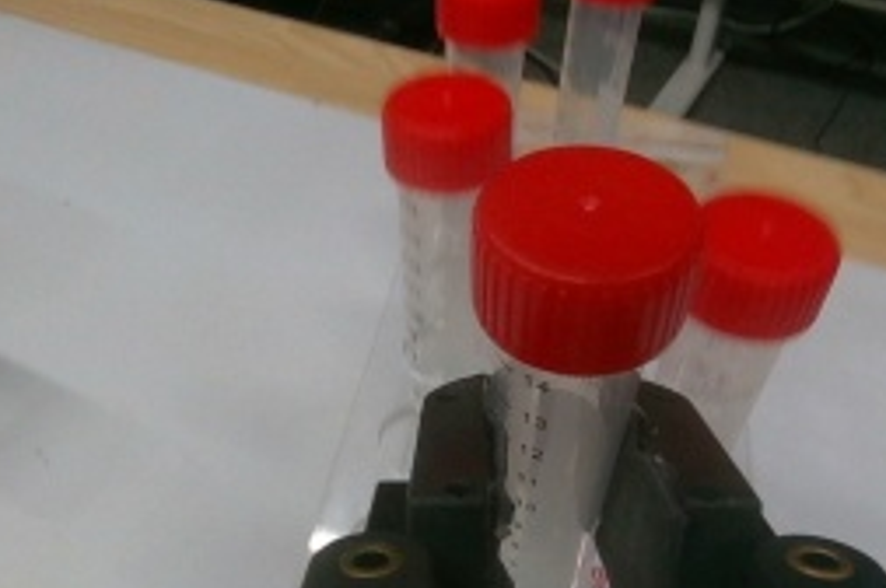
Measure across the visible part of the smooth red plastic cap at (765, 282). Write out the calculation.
Real size ≈ 1.9 cm
Opposite edges: (758, 336), (777, 197)
Size in the image = √((777 - 758)² + (336 - 197)²) = 140 px
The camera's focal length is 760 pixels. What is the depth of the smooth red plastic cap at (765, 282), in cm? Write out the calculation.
Depth = focal length · real size / size in the image = 760 · 1.9 / 140 = 10.3 cm
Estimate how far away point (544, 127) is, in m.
0.378
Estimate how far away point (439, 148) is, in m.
0.115
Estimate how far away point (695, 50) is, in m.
1.519
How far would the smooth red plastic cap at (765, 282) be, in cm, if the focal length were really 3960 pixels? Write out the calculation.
Depth = focal length · real size / size in the image = 3960 · 1.9 / 140 = 53.7 cm
